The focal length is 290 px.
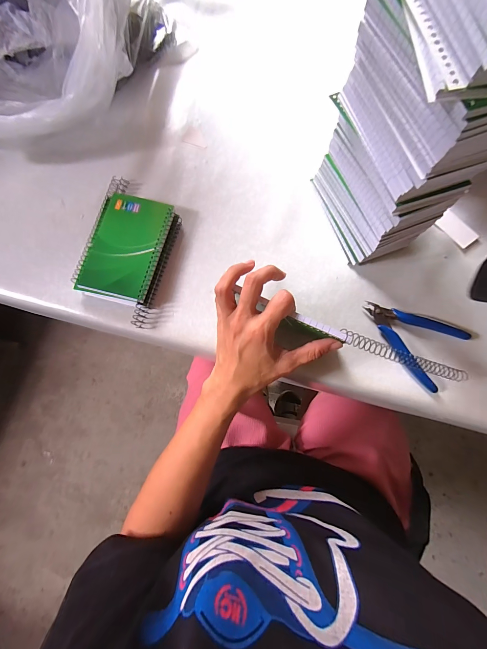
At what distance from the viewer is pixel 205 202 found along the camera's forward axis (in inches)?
15.53

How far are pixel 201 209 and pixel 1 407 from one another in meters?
1.18

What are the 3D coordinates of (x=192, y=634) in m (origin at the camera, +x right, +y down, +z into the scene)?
(-0.031, 0.187, 0.173)

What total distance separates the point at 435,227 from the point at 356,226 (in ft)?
0.38

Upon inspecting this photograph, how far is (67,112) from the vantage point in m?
0.34

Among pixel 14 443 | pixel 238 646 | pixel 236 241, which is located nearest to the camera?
pixel 238 646

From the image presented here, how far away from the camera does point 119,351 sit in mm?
1102

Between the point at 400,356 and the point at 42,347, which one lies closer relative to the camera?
the point at 400,356

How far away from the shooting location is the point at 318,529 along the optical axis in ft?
0.83

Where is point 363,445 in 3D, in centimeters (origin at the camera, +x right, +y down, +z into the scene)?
(18.5, 18.7, 44.2)

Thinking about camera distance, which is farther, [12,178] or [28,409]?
[28,409]

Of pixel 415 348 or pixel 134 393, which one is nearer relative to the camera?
pixel 415 348

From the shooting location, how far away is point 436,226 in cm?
37.4

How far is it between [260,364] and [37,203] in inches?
14.83

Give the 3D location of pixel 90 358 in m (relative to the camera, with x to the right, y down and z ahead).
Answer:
(-0.595, 0.134, 1.113)

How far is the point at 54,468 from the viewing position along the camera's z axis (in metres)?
1.03

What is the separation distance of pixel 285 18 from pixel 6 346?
4.284ft

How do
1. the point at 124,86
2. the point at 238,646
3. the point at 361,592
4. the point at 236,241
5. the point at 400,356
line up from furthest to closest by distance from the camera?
the point at 124,86, the point at 236,241, the point at 400,356, the point at 361,592, the point at 238,646

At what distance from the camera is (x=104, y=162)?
1.332ft

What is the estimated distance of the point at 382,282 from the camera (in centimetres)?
36.4

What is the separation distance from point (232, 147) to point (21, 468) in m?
1.27

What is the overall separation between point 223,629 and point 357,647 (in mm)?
83

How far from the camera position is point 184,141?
0.41m
